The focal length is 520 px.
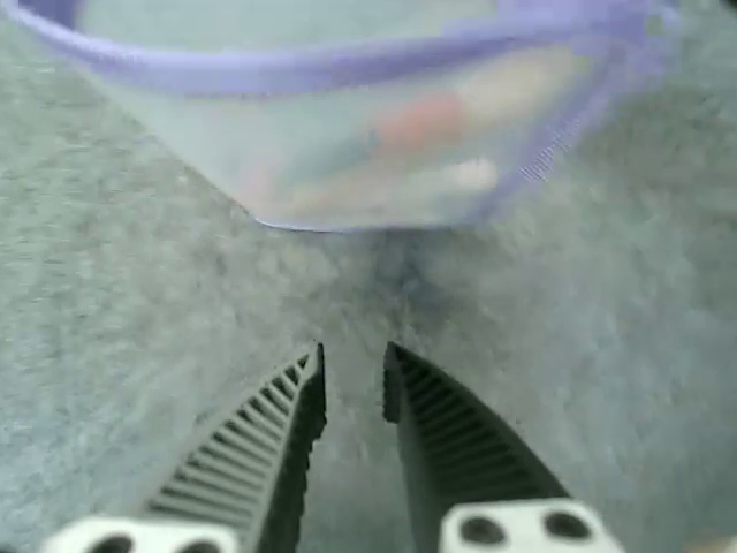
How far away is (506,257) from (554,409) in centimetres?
8.9

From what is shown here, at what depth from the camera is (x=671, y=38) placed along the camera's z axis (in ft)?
1.211

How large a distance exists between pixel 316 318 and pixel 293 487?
19.0 centimetres

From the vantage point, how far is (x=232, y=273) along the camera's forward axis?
28.6 centimetres

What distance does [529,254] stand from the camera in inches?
12.19

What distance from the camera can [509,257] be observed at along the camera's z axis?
0.307 meters

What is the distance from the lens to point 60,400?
0.846 feet

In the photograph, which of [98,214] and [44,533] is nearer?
[44,533]

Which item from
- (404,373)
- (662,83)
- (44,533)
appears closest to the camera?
(404,373)

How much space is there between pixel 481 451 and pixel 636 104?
0.333m

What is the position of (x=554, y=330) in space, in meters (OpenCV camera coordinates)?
(0.107, 0.030, 0.298)

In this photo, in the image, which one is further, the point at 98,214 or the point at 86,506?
the point at 98,214

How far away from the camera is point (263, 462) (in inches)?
3.52

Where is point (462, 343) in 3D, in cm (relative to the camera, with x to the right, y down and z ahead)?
(5.3, 3.7, 28.9)

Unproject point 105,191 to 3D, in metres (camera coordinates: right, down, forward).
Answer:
(-0.146, -0.047, 0.290)

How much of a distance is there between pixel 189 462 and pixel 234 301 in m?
0.198

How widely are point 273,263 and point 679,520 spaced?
0.259m

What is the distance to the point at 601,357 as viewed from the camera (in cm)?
29.7

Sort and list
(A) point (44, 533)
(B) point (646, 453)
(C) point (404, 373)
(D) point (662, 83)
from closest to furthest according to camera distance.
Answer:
(C) point (404, 373) < (A) point (44, 533) < (B) point (646, 453) < (D) point (662, 83)

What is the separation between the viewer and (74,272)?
0.906 ft

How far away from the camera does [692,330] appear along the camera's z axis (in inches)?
12.09

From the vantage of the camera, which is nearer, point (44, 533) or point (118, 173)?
point (44, 533)

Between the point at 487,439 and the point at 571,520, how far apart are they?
0.024 meters
